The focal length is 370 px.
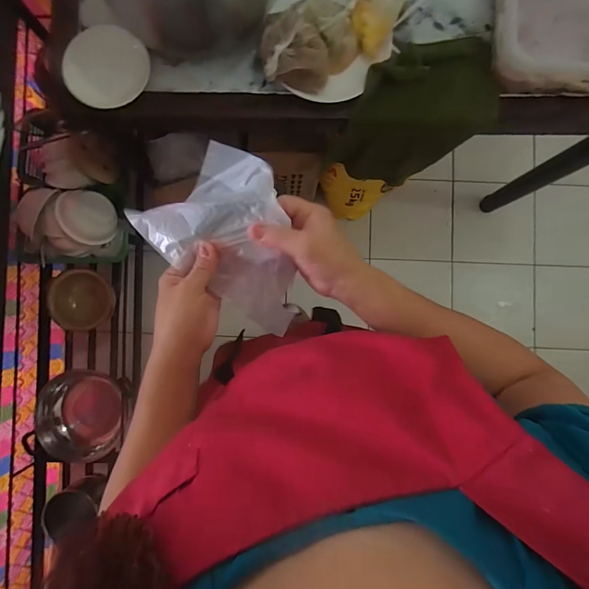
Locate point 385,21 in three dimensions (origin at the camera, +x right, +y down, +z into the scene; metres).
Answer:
(0.154, -0.468, 0.627)

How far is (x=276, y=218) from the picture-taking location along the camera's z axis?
0.366 metres

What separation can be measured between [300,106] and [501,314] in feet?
3.586

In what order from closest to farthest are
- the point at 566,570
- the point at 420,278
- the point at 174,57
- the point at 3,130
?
1. the point at 566,570
2. the point at 3,130
3. the point at 174,57
4. the point at 420,278

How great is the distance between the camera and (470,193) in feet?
4.412

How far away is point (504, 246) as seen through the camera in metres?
1.354

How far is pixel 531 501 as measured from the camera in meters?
0.153

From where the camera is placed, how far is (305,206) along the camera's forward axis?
1.221ft

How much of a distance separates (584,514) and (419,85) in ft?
2.246

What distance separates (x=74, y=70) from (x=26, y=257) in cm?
75.8

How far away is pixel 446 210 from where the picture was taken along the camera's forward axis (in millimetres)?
1344

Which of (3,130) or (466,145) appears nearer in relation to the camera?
(3,130)

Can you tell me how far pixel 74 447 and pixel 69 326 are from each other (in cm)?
37.0

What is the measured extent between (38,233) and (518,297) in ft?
5.094

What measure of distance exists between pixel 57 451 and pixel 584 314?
1837mm

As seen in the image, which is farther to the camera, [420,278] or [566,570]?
[420,278]

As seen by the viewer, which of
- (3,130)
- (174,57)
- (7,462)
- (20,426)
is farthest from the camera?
(20,426)

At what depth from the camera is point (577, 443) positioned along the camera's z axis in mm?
193

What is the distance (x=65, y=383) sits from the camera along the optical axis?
1102 millimetres

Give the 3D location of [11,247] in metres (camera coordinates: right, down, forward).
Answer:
(-0.805, -0.133, 1.004)

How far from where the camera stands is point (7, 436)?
0.994 m

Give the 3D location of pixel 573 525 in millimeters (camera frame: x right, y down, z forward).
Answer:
(104, 86, 143)

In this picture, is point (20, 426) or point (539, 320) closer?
point (20, 426)
